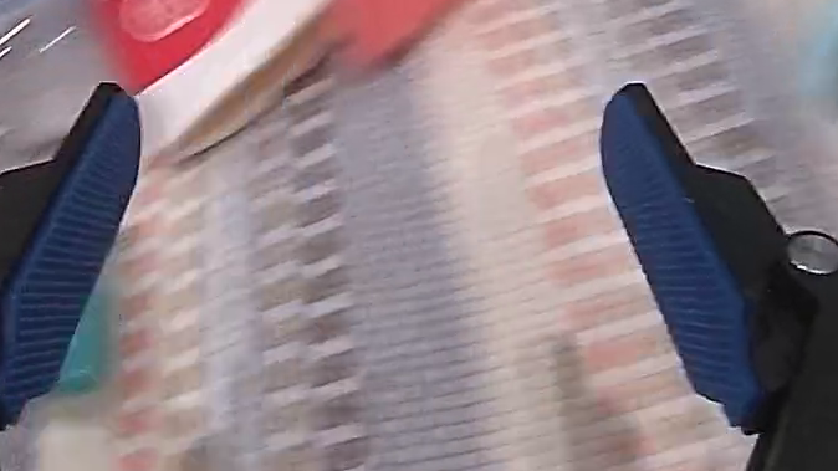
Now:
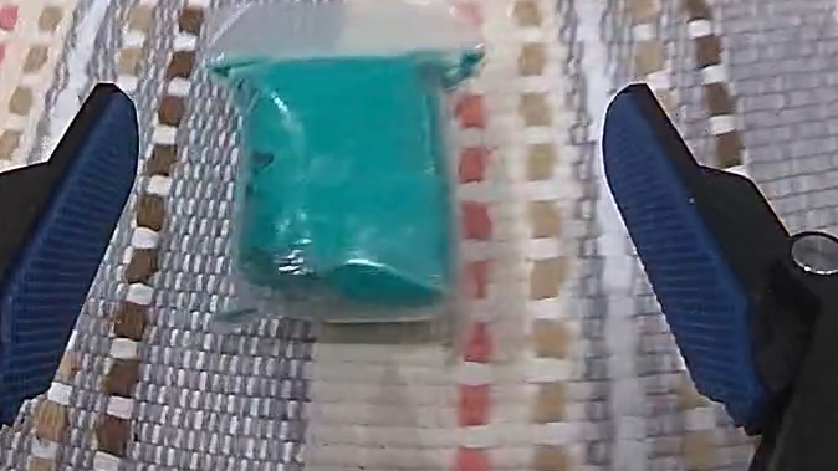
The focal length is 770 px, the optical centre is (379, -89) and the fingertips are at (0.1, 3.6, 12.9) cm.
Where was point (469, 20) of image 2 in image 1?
[144, 201]
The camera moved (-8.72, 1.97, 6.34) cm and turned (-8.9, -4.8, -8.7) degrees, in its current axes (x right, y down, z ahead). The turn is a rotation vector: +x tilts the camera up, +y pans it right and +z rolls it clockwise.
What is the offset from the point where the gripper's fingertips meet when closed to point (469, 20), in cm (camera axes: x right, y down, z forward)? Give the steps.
Same point in image 1: (144, 201)
Lens distortion: too large to triangulate
Depth by eye ≈ 17.8 cm
Right of the camera = (x - centre x) · depth / focal length = (469 - 379) · 17.8 / 770 = 2.1 cm
Down from the camera = (y - centre y) · depth / focal length = (20 - (-89)) · 17.8 / 770 = 2.5 cm
Offset = (right, down, depth) - fingertips = (2.1, 2.5, 17.8) - (0.1, 3.6, 12.9) = (2.0, -1.1, 4.9) cm
If I closed now, would that point be between the fingertips? no
